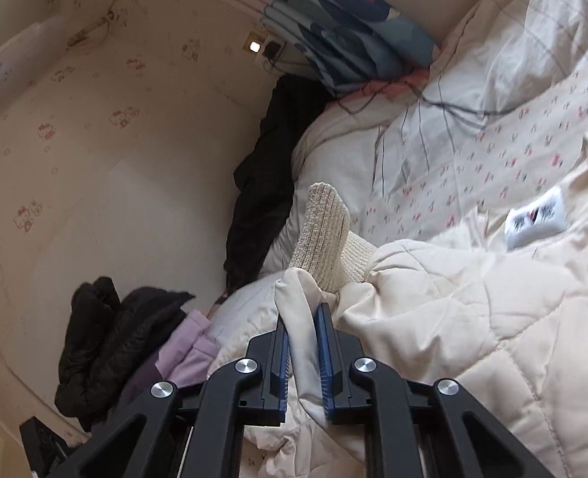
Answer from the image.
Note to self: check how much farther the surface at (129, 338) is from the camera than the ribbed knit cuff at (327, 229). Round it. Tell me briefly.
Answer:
By about 0.27 m.
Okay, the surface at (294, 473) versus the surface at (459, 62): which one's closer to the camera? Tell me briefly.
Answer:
Looks like the surface at (294, 473).
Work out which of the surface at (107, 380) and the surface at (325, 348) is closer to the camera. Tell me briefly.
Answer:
Going with the surface at (325, 348).
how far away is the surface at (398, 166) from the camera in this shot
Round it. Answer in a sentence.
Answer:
It's 0.48 m away.
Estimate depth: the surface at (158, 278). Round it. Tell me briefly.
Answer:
0.76 m.
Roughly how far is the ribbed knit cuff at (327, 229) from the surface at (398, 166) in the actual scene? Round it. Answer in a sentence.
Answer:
They're about 0.41 m apart.
